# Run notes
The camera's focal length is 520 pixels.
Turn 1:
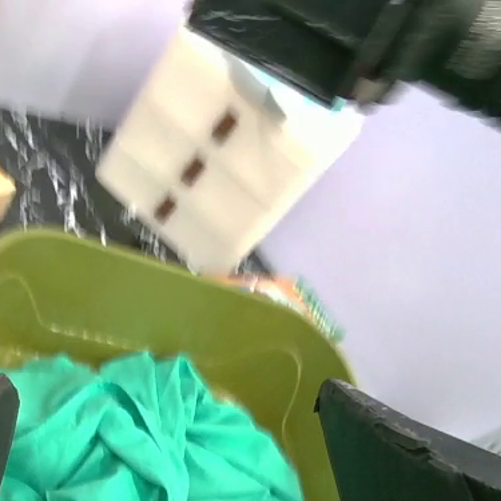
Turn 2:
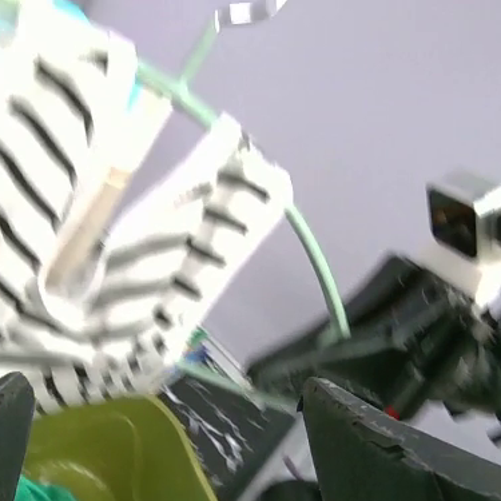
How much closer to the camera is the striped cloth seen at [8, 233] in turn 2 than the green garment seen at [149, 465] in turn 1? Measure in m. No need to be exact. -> 0.18
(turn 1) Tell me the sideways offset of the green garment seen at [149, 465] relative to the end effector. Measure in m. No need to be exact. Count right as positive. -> -0.02
